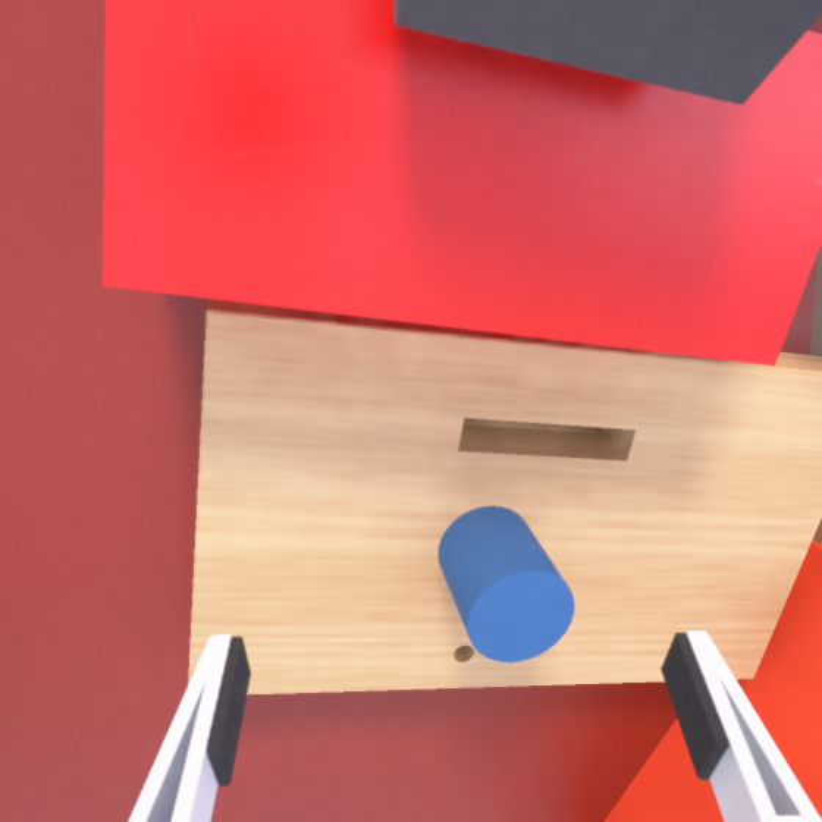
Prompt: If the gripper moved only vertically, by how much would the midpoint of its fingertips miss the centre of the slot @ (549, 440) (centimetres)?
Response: 4.0

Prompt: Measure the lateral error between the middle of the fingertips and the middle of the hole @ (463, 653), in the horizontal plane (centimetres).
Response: 5.9

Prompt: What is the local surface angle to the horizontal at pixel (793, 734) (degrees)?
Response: 90

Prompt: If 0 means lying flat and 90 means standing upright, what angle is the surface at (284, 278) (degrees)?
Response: 0

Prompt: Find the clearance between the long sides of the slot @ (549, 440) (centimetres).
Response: 0.9

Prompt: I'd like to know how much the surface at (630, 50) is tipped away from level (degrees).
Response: 44

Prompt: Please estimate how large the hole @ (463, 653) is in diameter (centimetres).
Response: 0.6

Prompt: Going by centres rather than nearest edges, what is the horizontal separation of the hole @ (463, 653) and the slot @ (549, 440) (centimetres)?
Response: 6.8

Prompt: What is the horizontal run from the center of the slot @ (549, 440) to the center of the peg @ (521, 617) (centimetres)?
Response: 3.4

